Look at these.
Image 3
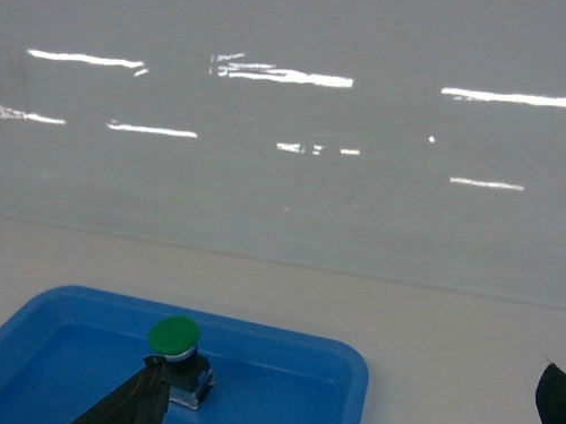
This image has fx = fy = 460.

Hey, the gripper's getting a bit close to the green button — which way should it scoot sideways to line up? left
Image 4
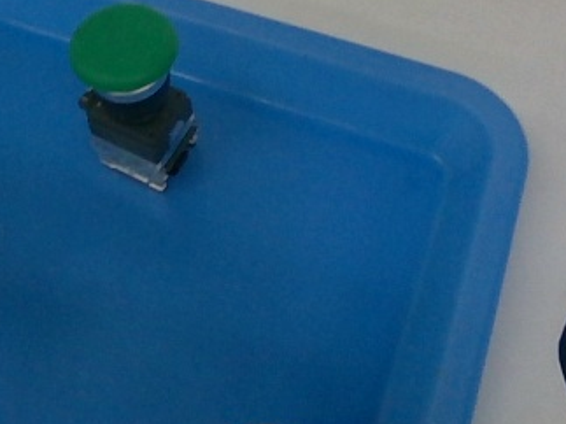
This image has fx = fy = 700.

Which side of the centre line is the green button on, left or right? left
